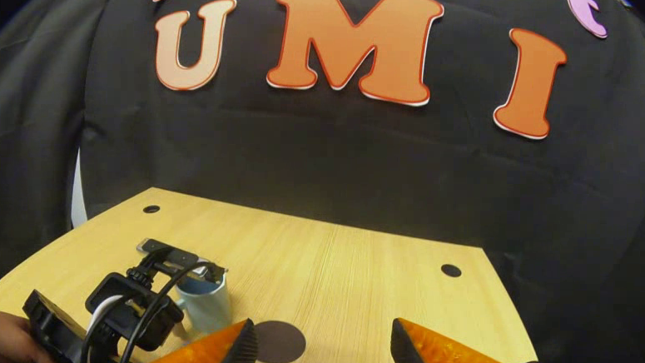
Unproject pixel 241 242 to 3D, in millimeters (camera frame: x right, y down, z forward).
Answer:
(-193, 162, 601)

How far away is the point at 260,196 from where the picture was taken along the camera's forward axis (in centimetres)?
72.3

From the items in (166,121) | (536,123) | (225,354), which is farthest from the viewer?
(166,121)

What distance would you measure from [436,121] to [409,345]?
19.98 inches

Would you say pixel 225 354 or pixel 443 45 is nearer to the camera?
pixel 225 354

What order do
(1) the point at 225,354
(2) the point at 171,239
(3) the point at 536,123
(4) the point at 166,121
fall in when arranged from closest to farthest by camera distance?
(1) the point at 225,354
(3) the point at 536,123
(2) the point at 171,239
(4) the point at 166,121

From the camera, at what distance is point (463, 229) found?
0.584m

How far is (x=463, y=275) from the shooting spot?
21.12 inches

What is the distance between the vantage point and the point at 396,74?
1.614ft

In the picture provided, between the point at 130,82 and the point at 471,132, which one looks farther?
the point at 130,82

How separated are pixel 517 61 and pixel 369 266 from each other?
61.9 cm

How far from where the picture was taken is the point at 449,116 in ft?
1.628

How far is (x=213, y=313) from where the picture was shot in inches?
12.23

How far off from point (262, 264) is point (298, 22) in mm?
608

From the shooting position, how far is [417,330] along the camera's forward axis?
0.380 ft

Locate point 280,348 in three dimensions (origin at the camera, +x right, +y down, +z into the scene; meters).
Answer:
(-0.063, 0.273, 0.316)

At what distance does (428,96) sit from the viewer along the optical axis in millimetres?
488

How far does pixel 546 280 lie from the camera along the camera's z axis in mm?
519

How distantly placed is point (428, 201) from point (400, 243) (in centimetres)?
15.0

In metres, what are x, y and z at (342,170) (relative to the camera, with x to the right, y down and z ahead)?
(0.047, -0.030, 0.623)

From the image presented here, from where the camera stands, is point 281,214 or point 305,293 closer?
point 305,293

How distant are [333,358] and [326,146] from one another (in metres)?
0.485

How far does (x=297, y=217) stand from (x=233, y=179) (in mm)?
219
